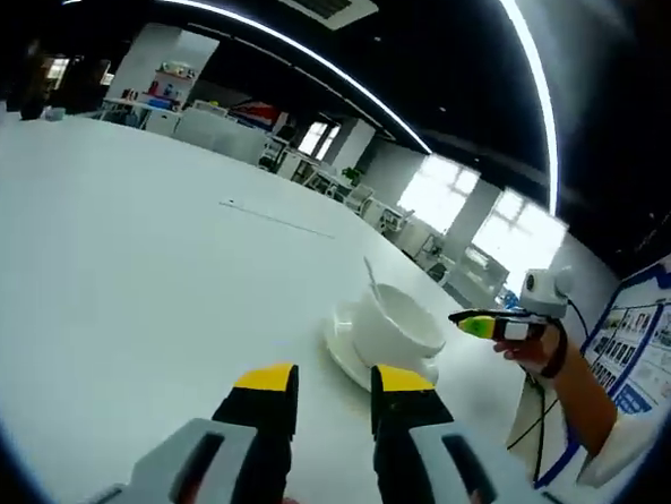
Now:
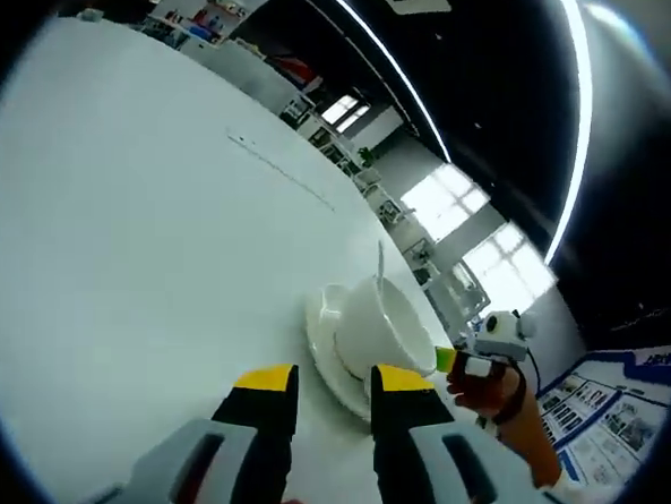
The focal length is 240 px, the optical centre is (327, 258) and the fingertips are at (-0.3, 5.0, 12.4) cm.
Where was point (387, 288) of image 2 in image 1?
[386, 292]
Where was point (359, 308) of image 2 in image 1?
[365, 316]
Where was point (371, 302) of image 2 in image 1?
[373, 308]
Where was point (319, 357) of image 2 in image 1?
[346, 366]
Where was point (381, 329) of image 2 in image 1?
[390, 329]
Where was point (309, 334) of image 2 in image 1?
[331, 349]
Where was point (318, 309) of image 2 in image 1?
[333, 326]
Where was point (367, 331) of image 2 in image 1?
[379, 334]
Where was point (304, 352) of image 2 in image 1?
[331, 364]
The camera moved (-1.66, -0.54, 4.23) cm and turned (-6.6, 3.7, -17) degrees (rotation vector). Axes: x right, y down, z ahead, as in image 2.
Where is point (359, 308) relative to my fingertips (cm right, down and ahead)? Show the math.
Same point in image 1: (365, 316)
Lens distortion: small
Without the rotation = (365, 316) rotated by (6.6, -3.7, 17) degrees = (335, 294)
Disparity in x = 335 - 359 = -24 px
Pixels from centre = 335 - 327 = 8 px
Depth = (focal length * move right - pixels from centre * move ahead) / disparity = (240 * (-1.66) - 8 * 4.23) / (-24) = (-398.4 - 33.84) / (-24) = -432.24 / (-24) = 18.0 cm
Right of the camera = (x - centre x) * depth / focal length = (359 - 327) * 18.0 / 240 = 2.4 cm
Down from the camera = (y - centre y) * depth / focal length = (308 - 258) * 18.0 / 240 = 3.8 cm
From the fingertips = (right, down, depth) - fingertips = (2.4, 3.8, 18.0) - (-0.3, 5.0, 12.4) = (2.7, -1.2, 5.6) cm
Between the fingers? no
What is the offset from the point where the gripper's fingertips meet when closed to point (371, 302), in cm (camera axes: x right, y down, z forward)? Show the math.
Same point in image 1: (373, 308)
Lens distortion: small
Without the rotation = (373, 308) rotated by (6.6, -3.7, 17) degrees = (344, 288)
Disparity in x = 344 - 371 = -27 px
Pixels from centre = 344 - 327 = 17 px
Depth = (focal length * move right - pixels from centre * move ahead) / disparity = (240 * (-1.66) - 17 * 4.23) / (-27) = (-398.4 - 71.91) / (-27) = -470.31 / (-27) = 17.4 cm
Right of the camera ≈ 3.3 cm
Down from the camera ≈ 3.3 cm
From the fingertips = (right, down, depth) - fingertips = (3.3, 3.3, 17.4) - (-0.3, 5.0, 12.4) = (3.6, -1.7, 5.0) cm
Between the fingers? no
